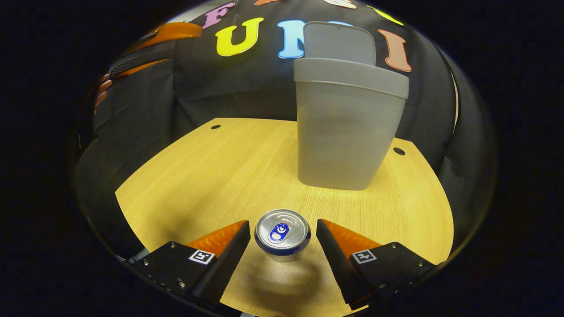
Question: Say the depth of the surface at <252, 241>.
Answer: Approximately 20.4 cm

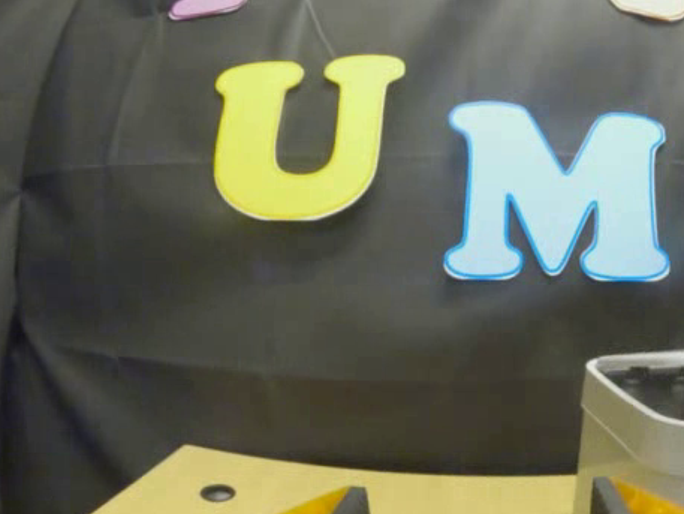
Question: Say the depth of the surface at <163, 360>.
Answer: Approximately 84.1 cm

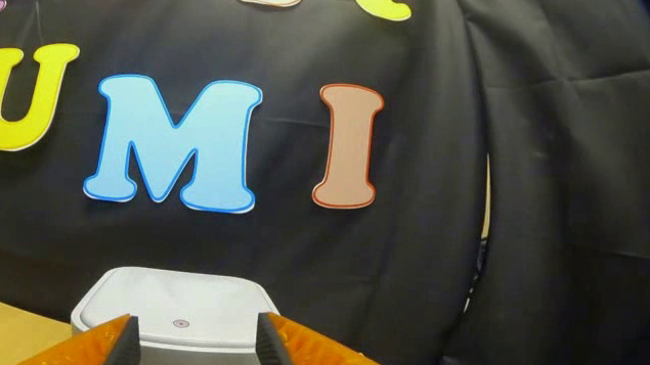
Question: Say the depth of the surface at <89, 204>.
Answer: Approximately 52.6 cm

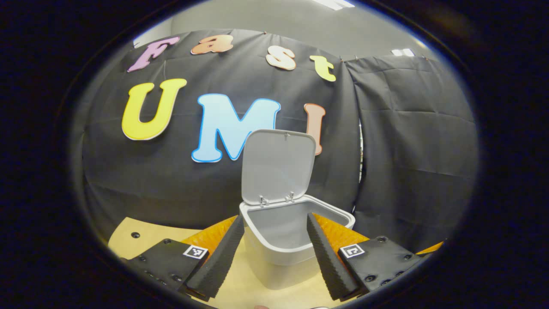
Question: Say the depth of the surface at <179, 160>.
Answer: Approximately 46.2 cm

